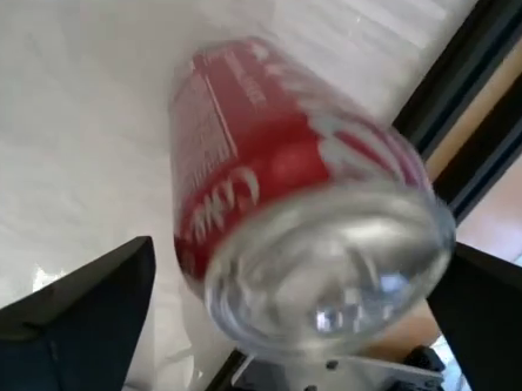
Q: Work out how much the end effector should move sideways and vertically to point at the canned beverage near <315, 226>.
A: Right by 0.1 cm / up by 2.7 cm.
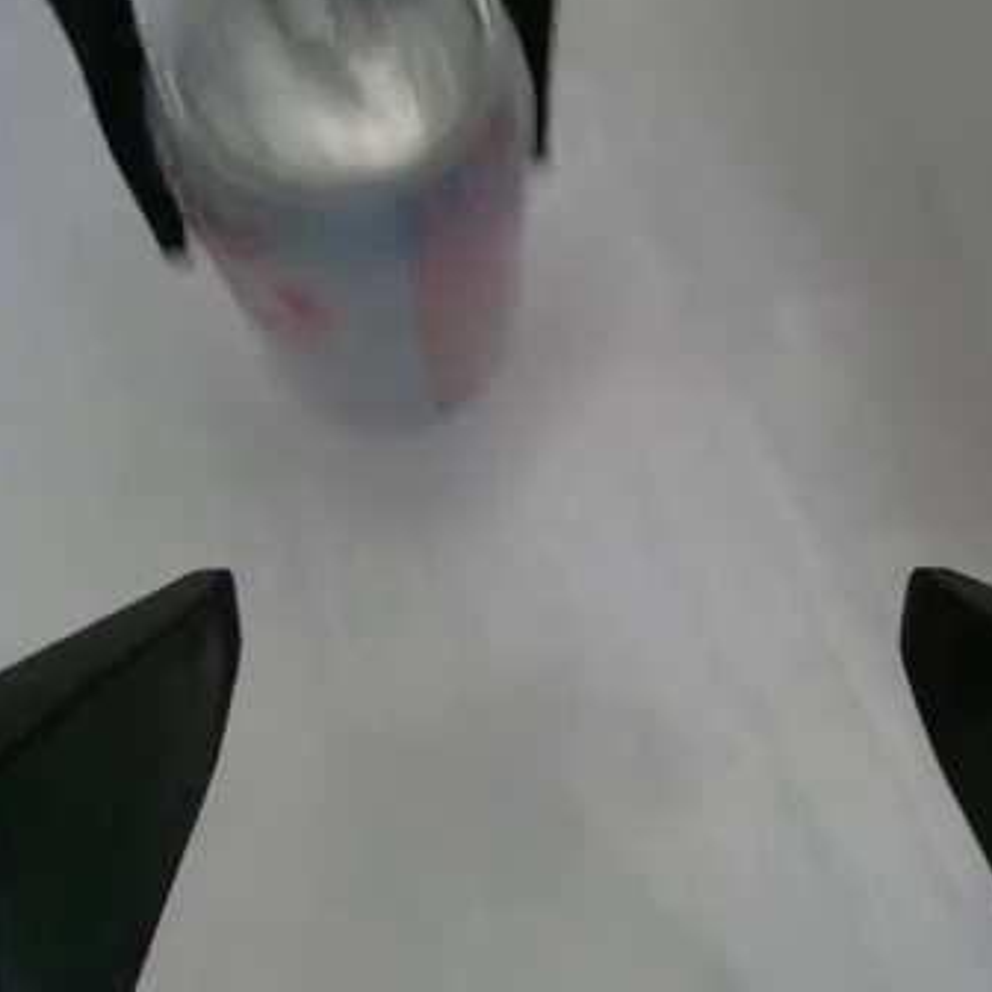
Q: Work out how much the end effector should move sideways and vertically to point at the canned beverage near <343, 93>.
A: Left by 3.3 cm / up by 5.7 cm.
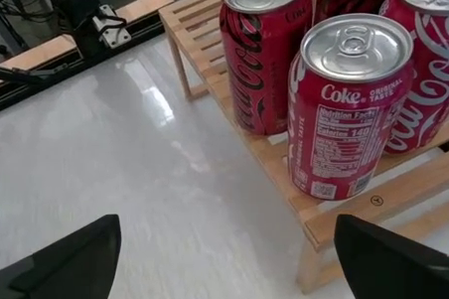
Q: Work out how much the end effector should move sideways and vertically to point at the canned beverage near <352, 65>.
A: Right by 6.6 cm / up by 5.2 cm.
